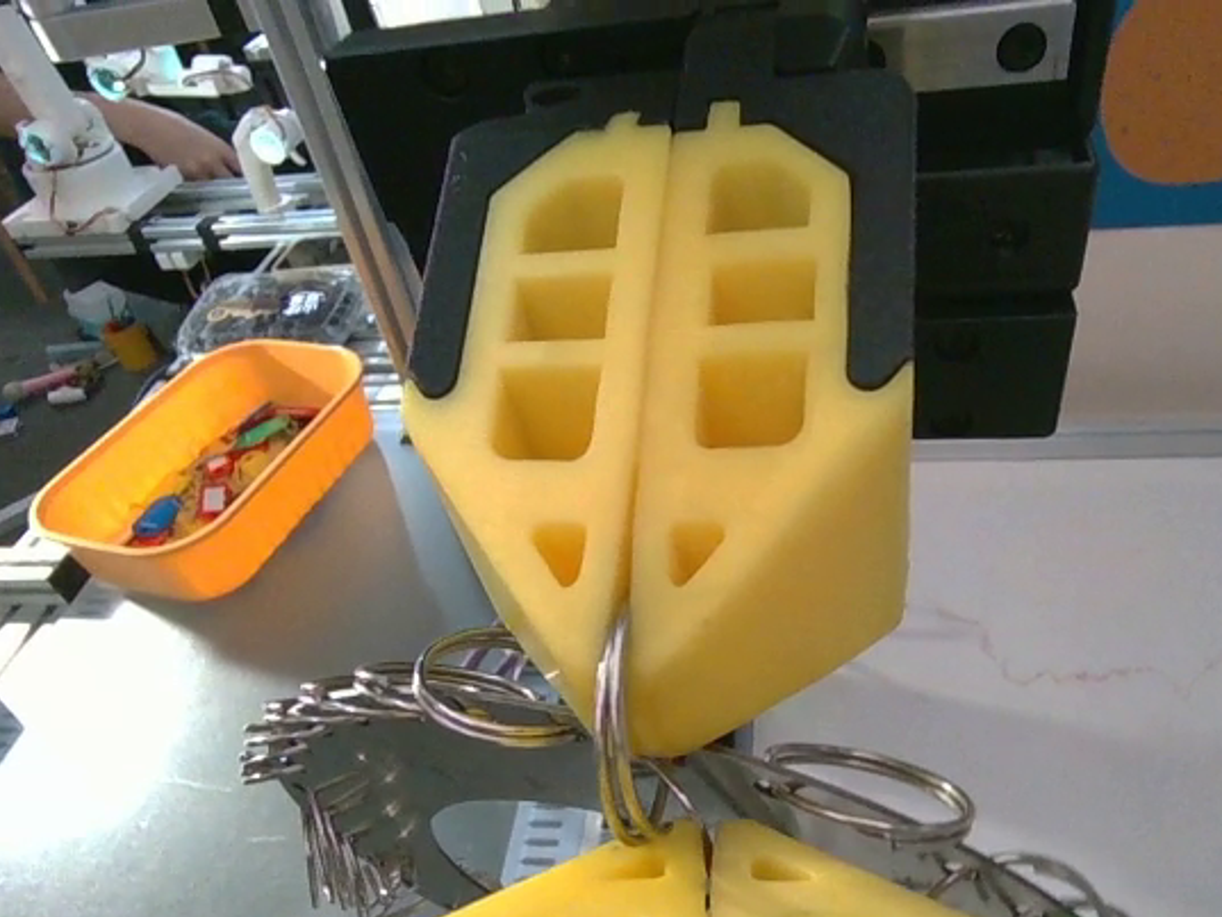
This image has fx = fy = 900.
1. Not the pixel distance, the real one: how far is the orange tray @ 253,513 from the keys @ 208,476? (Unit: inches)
around 5.3 in
